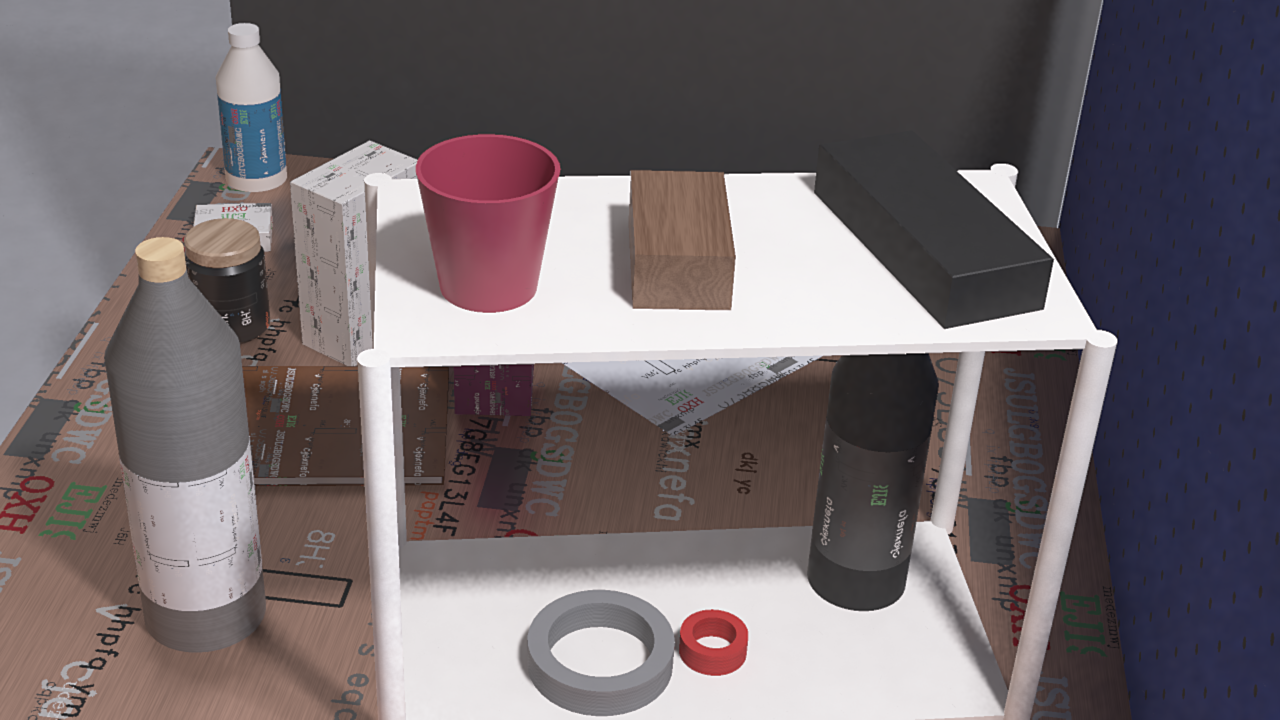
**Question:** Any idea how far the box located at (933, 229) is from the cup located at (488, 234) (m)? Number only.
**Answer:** 0.3

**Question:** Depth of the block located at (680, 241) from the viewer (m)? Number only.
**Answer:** 1.1

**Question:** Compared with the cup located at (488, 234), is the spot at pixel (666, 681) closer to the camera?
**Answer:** no

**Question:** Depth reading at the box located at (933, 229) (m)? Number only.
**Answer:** 1.1

